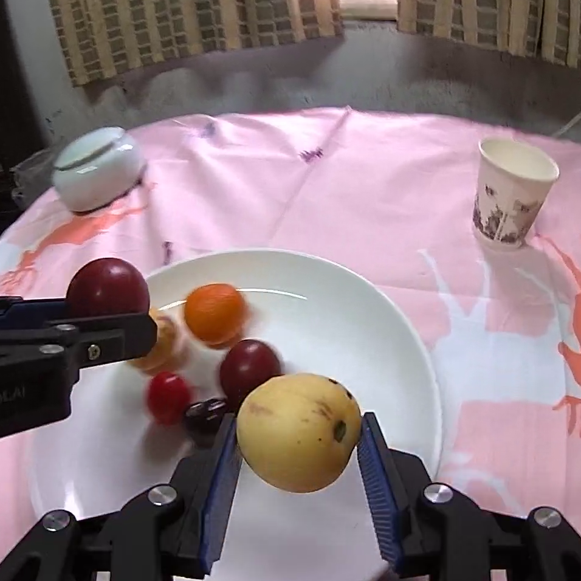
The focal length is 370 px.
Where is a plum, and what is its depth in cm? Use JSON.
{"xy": [107, 288], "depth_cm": 14.3}
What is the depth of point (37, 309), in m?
0.138
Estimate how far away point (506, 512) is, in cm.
16.4
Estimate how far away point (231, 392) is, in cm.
20.1
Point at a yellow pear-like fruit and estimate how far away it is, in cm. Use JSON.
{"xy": [299, 433], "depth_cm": 9.4}
